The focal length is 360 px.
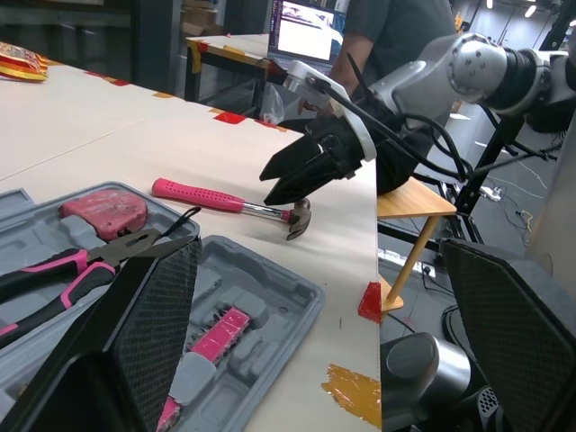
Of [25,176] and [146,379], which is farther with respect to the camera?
[25,176]

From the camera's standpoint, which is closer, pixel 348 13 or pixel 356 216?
pixel 356 216

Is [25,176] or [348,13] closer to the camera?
[25,176]

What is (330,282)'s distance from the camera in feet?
1.09

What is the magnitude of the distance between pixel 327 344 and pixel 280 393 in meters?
0.06

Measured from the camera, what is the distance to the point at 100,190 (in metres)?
0.34

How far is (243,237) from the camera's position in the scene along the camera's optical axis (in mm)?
355

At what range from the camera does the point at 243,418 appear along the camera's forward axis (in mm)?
192

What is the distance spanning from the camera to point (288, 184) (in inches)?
13.40

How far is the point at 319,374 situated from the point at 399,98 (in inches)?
9.92

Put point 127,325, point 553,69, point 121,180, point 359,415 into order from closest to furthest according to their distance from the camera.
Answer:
point 127,325 < point 359,415 < point 553,69 < point 121,180

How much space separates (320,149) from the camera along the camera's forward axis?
1.074 feet

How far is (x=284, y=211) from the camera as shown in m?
0.41

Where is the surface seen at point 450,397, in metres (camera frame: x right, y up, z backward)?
(0.158, -0.179, -0.348)

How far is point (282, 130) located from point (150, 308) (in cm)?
62.1

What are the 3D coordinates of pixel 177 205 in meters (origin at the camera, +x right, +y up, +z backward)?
(-0.121, 0.013, -0.377)

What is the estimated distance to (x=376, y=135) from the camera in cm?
32.9

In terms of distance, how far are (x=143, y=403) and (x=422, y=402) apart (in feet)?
1.17

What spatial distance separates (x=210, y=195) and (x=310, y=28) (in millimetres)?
1195

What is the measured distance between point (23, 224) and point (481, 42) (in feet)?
1.40

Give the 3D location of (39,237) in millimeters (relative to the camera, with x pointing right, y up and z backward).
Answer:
(-199, -15, -274)

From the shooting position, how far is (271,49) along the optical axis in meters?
1.36

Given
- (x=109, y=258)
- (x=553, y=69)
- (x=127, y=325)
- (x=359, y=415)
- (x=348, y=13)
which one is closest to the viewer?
(x=127, y=325)
